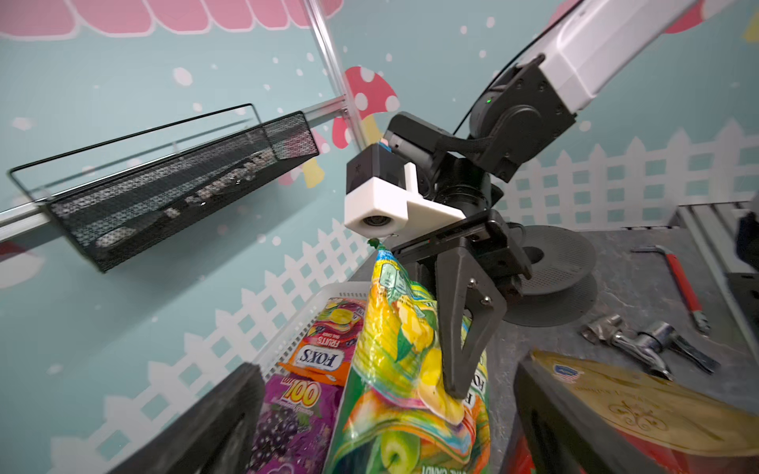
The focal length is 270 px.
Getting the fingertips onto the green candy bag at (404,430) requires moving 9 millimetres to the right, 38 millimetres down and 4 millimetres forward.
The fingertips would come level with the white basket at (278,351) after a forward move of 256 millimetres.
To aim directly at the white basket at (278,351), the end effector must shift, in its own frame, down.
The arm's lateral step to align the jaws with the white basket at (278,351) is 181 millimetres to the left.
